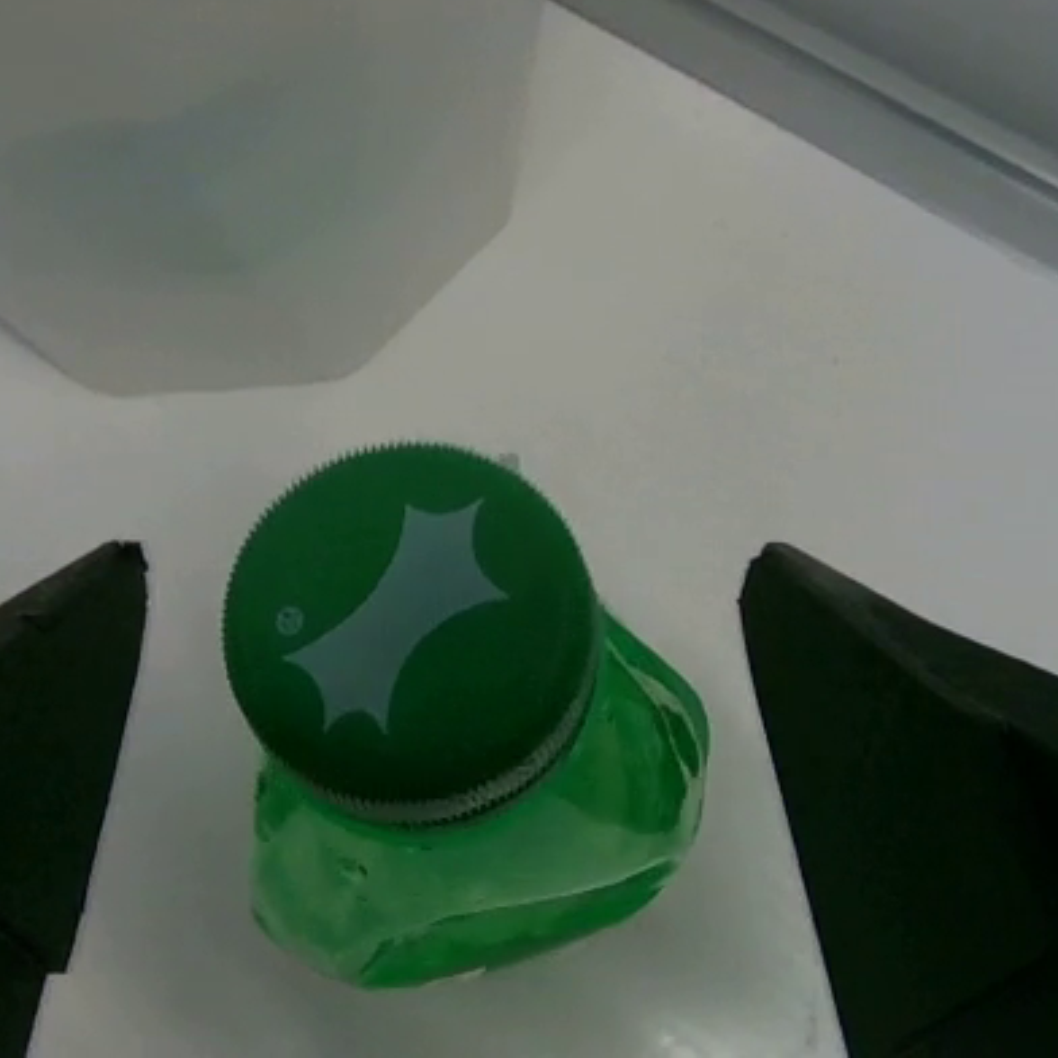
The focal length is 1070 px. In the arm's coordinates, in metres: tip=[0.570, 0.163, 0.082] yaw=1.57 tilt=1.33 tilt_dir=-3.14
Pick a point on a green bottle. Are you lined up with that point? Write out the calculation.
Green bottle: at (481, 781)
Spot straight below the gripper: (466, 715)
Gap right in the picture ≈ 0.006 m
Gap up in the picture ≈ -0.037 m
Picture right, in the arm's axes = (cos(yaw), sin(yaw)) = (cos(1.57), sin(1.57)) = (0.001, 1.000)
Picture up, in the arm's axes = (-sin(yaw), cos(yaw)) = (-1.000, 0.001)
Move = gap right × picture right + gap up × picture up = 0.006 × (0.001, 1.000) + (-0.037) × (-1.000, 0.001) = (0.037, 0.006) m
Target = tip + move = (0.570, 0.163) + (0.037, 0.006) = (0.607, 0.169) m
Distance to move = √(0.037² + 0.006²) = 0.037 m
Lined up (within 0.02 m)? 0.037 ≥ 0.02, so no
